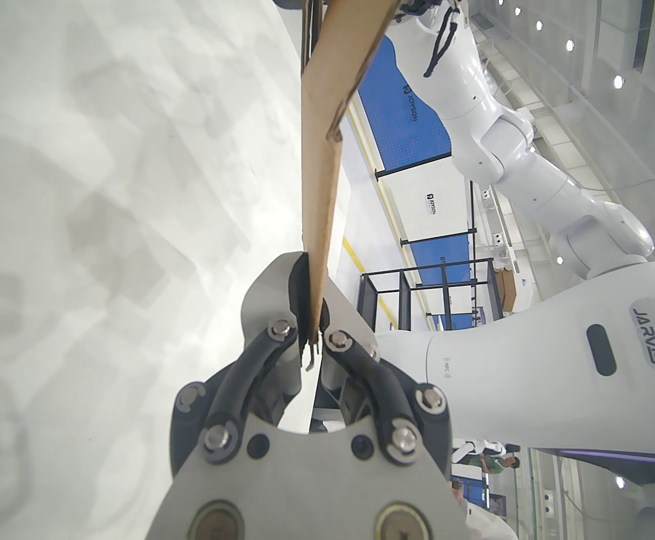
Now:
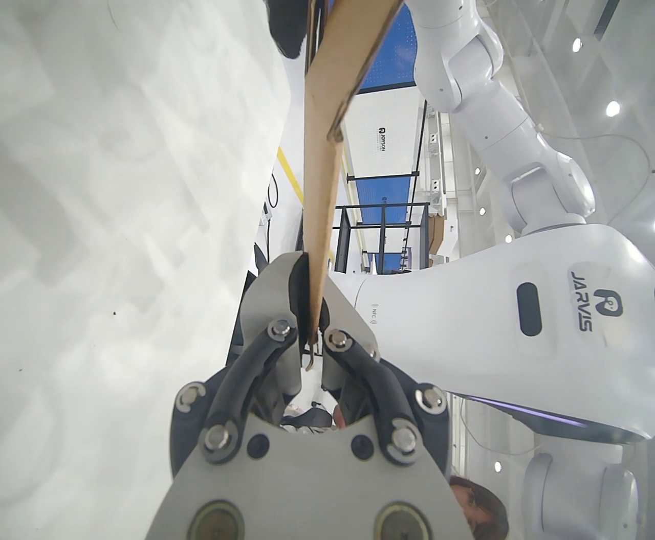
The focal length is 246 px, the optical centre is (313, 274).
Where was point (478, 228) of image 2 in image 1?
[559, 278]
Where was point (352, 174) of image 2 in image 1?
[405, 238]
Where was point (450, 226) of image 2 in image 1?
[522, 279]
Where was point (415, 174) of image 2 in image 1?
[472, 231]
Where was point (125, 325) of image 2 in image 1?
hidden
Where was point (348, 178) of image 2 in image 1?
[401, 242]
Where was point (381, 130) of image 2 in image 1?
[429, 196]
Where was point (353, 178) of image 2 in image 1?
[406, 242]
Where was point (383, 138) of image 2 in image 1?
[432, 202]
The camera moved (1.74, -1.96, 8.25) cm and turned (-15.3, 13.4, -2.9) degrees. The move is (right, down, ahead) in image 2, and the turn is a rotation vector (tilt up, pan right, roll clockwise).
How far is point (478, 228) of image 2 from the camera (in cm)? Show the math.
In image 1: (559, 278)
Lens distortion: too large to triangulate
Depth ≈ 433.6 cm
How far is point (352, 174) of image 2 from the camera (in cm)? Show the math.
In image 1: (405, 238)
Lens distortion: small
Without the rotation = (405, 238) rotated by (15.3, -13.4, 2.9) degrees = (351, 174)
Parallax in x = 351 - 352 = -1 px, too small to triangulate
Depth ≈ 383.0 cm
